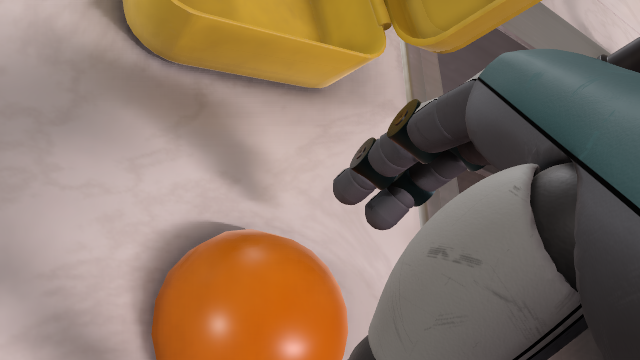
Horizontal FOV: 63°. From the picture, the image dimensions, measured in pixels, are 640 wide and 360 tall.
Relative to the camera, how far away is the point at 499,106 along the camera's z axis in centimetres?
10.9

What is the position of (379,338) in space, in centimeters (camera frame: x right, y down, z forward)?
(1.1, 2.9, 9.7)

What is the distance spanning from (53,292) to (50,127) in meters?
0.065

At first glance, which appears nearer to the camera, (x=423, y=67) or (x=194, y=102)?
(x=194, y=102)

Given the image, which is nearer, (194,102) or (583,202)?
(583,202)

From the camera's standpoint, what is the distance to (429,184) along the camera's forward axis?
0.644 feet

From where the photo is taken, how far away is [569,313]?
0.260 feet

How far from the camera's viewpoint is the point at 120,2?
252 mm

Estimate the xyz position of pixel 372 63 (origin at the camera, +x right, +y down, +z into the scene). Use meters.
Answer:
(0.035, -0.078, 0.353)

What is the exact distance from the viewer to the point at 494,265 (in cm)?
8.1

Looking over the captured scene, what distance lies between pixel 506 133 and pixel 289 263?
0.111 meters

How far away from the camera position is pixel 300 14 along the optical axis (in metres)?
0.324

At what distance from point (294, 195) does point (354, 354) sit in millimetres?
160

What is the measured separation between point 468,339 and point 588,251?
0.024 metres

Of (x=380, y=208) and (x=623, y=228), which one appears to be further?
(x=380, y=208)

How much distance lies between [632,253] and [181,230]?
0.599ft

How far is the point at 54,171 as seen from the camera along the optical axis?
19.8 cm

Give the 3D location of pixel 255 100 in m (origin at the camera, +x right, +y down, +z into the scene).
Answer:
(-0.034, -0.042, 0.275)

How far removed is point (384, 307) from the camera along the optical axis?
97 mm

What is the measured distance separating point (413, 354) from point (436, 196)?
0.790 feet

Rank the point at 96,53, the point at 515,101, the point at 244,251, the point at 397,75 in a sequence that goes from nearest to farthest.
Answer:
the point at 515,101
the point at 244,251
the point at 96,53
the point at 397,75

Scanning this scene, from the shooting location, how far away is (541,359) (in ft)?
0.281

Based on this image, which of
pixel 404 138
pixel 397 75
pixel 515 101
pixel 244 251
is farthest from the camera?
pixel 397 75
